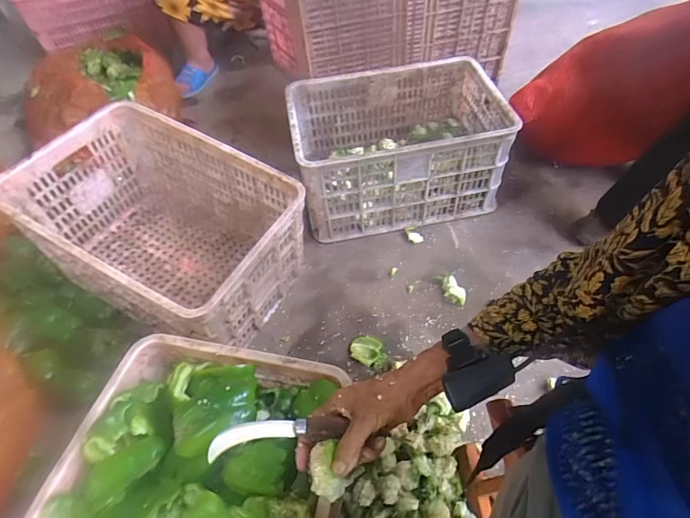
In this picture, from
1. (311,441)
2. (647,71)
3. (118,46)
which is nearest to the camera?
(311,441)

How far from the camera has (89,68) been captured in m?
2.017

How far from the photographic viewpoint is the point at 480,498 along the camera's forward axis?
725 mm

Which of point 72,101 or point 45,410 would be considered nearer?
point 45,410

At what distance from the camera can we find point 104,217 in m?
1.171

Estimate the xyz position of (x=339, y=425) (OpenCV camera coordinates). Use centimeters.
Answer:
(-0.5, 17.4, 42.5)

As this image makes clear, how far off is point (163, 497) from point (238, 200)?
0.738m

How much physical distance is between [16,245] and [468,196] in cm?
134.0

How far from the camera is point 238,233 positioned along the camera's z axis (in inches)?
47.26

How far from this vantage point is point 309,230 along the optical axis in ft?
3.737

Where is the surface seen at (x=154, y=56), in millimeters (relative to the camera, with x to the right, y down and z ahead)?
(-823, -873, 1792)

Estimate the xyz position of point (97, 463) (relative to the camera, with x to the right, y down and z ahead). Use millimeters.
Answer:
(-327, 272, 551)

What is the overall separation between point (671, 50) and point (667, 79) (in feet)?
0.225

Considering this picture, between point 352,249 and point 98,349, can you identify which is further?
point 352,249

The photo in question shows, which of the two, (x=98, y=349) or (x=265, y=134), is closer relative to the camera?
(x=98, y=349)

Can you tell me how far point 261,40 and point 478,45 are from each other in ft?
4.293

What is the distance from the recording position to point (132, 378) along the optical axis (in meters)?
0.671

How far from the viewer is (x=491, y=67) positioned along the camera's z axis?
1.520 meters

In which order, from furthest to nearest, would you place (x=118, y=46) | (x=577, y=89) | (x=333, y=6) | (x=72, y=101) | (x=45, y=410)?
1. (x=118, y=46)
2. (x=72, y=101)
3. (x=333, y=6)
4. (x=577, y=89)
5. (x=45, y=410)

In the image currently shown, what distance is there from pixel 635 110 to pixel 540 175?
36.0 centimetres

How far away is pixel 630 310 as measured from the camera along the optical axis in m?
0.294

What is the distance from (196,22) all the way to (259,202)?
1.224 m

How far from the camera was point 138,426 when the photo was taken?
22.90 inches
